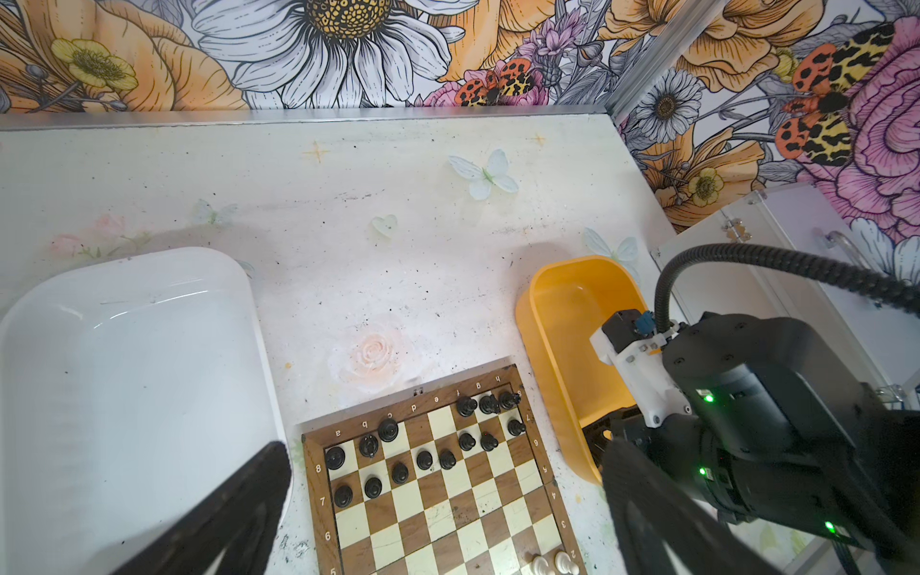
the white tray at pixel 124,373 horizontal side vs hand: Left.
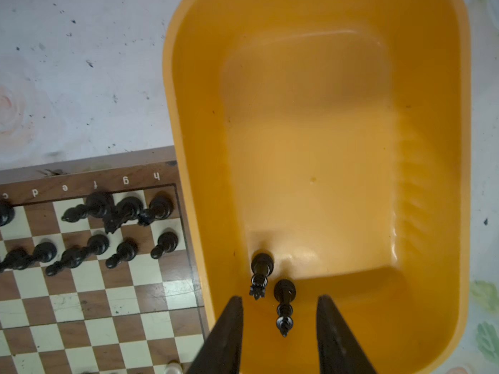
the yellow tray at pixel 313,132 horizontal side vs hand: Right.
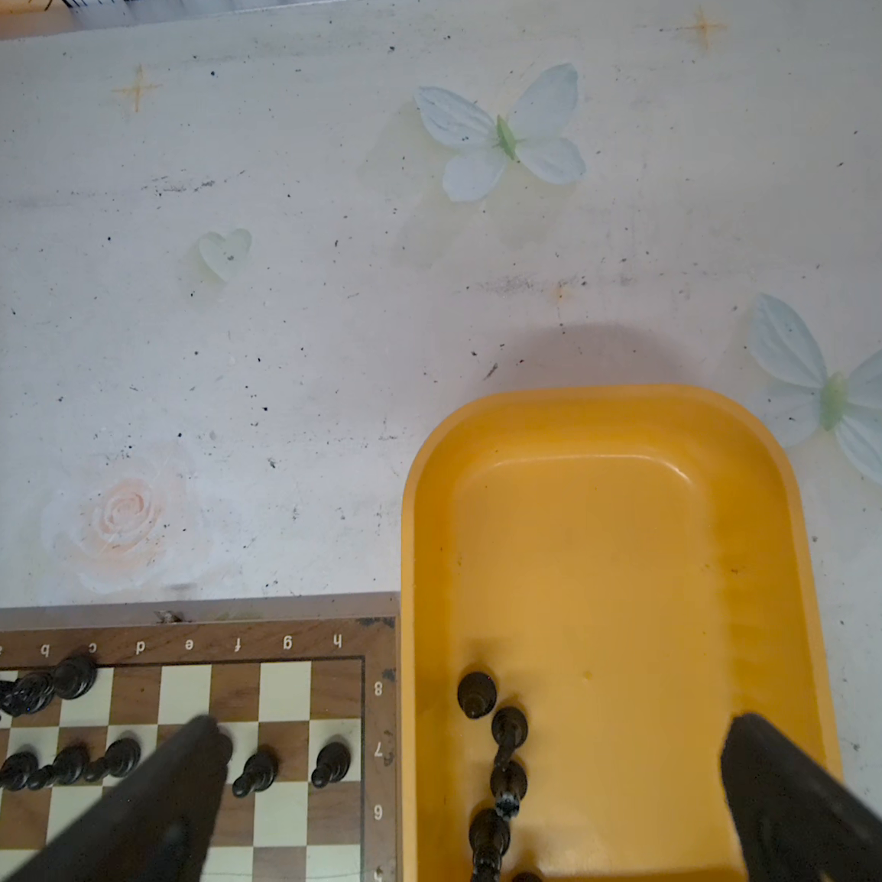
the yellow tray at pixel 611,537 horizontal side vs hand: Right.
